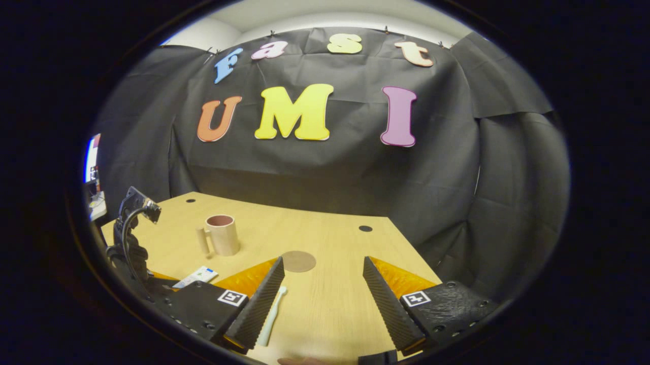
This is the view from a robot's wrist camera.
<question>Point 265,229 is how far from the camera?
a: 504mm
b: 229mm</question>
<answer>a</answer>
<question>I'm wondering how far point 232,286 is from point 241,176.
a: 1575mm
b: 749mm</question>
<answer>b</answer>
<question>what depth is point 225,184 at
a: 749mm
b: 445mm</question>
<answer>a</answer>
